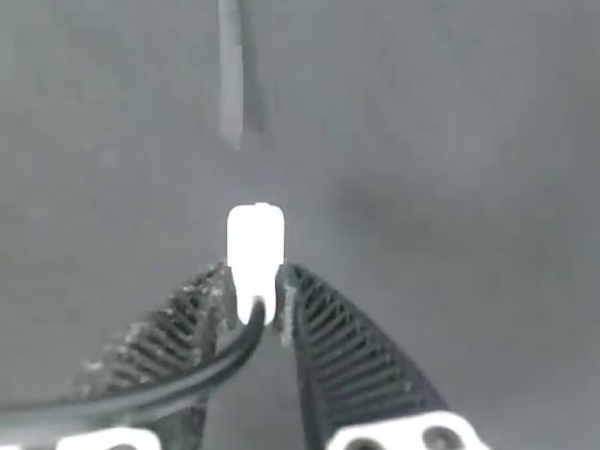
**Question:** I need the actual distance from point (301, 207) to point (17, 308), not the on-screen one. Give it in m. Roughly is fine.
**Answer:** 0.11 meters

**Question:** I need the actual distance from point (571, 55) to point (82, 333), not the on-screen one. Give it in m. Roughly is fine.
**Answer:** 0.21 meters

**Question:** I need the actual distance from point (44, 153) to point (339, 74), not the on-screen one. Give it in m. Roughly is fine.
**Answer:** 0.11 meters

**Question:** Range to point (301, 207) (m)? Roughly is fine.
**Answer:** 0.19 meters

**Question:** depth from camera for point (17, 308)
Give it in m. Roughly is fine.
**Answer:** 0.19 meters

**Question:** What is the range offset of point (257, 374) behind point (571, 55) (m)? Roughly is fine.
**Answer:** 0.03 meters

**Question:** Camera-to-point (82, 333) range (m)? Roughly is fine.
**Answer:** 0.19 meters

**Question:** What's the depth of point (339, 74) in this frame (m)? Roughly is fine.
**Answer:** 0.17 meters

